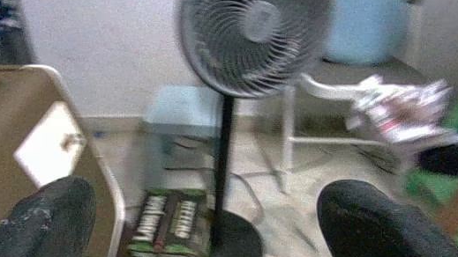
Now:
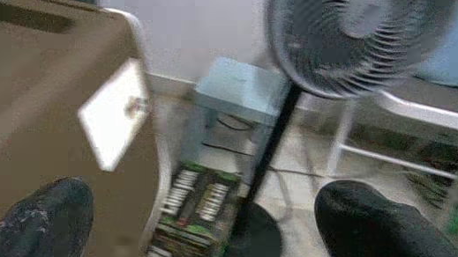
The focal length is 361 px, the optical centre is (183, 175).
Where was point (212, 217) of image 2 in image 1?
[187, 234]
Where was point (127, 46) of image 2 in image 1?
[51, 91]
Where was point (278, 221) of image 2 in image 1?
[252, 222]
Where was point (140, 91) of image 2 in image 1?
[72, 127]
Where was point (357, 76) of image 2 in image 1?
[271, 73]
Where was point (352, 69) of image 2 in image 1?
[265, 68]
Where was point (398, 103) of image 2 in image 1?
[327, 89]
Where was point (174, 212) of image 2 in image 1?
[150, 238]
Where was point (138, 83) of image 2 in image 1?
[69, 121]
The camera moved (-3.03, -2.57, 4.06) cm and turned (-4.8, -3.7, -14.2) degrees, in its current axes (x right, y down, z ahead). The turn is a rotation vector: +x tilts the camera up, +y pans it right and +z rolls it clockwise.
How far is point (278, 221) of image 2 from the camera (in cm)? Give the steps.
Match in image 1: (252, 222)
Lens distortion: small
With the camera's turn undone = (252, 222) rotated by (4.8, 3.7, 14.2) degrees = (265, 211)
Parallax in x = 265 - 278 = -13 px
Pixels from centre = 265 - 183 = 82 px
Depth = (focal length · move right - pixels from centre · move ahead) / parallax = (361 · (-3.03) - 82 · 4.06) / (-13) = (-1093.83 - 332.92) / (-13) = -1426.75 / (-13) = 109.8 cm
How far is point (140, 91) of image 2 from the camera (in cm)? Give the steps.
Match in image 1: (72, 127)
Lens distortion: small
With the camera's turn undone = (72, 127) rotated by (4.8, 3.7, 14.2) degrees = (114, 74)
Parallax in x = 114 - 140 = -26 px
Pixels from centre = 114 - 183 = -69 px
Depth = (focal length · move right - pixels from centre · move ahead) / parallax = (361 · (-3.03) - (-69) · 4.06) / (-26) = (-1093.83 - (-280.14)) / (-26) = -813.69 / (-26) = 31.3 cm
